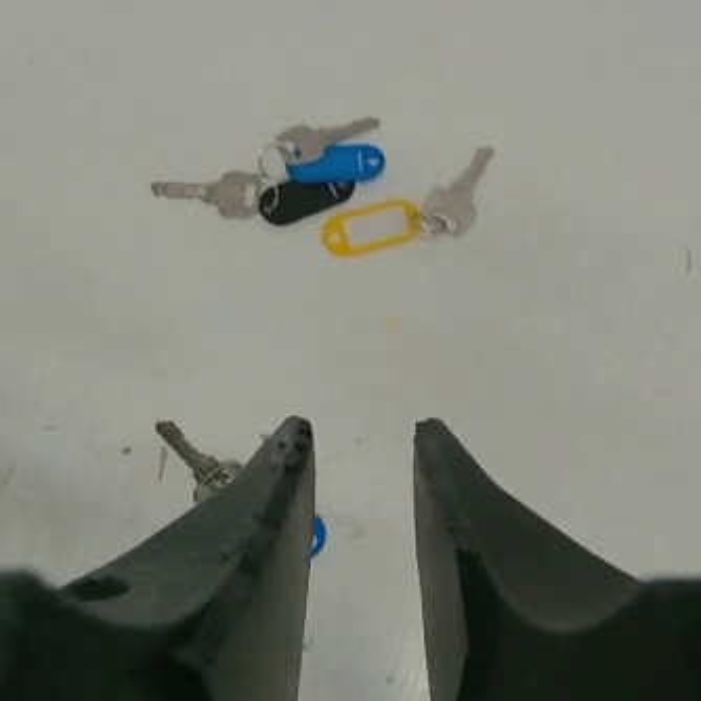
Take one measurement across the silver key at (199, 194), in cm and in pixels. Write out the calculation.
Real size ≈ 5.1 cm
Edge pixels: (154, 194), (259, 194)
Size in pixels = 259 - 154 = 105 px
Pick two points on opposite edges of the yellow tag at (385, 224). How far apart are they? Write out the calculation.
Real size ≈ 4.9 cm
Edge pixels: (322, 241), (420, 216)
Size in pixels = sqrt((420 - 322)^2 + (241 - 216)^2) = 101 px
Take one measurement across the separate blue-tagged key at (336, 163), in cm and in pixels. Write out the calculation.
Real size ≈ 4.7 cm
Edge pixels: (288, 166), (384, 162)
Size in pixels = sqrt((384 - 288)^2 + (166 - 162)^2) = 96 px
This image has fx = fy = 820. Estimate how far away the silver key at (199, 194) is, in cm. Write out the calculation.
Depth = focal length * real size / size in pixels = 820 * 5.1 / 105 = 39.8 cm
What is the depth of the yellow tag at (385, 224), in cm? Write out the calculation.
Depth = focal length * real size / size in pixels = 820 * 4.9 / 101 = 39.8 cm
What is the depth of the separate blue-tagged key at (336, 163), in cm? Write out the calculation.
Depth = focal length * real size / size in pixels = 820 * 4.7 / 96 = 40.1 cm
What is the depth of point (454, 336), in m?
0.378
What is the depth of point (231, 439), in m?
0.358
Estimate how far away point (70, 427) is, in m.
0.357
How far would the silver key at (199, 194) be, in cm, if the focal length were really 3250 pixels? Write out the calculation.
Depth = focal length * real size / size in pixels = 3250 * 5.1 / 105 = 157.9 cm
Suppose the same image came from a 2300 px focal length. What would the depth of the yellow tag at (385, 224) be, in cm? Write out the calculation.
Depth = focal length * real size / size in pixels = 2300 * 4.9 / 101 = 111.6 cm
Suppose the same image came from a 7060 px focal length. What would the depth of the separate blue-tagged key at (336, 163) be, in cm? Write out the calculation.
Depth = focal length * real size / size in pixels = 7060 * 4.7 / 96 = 345.6 cm
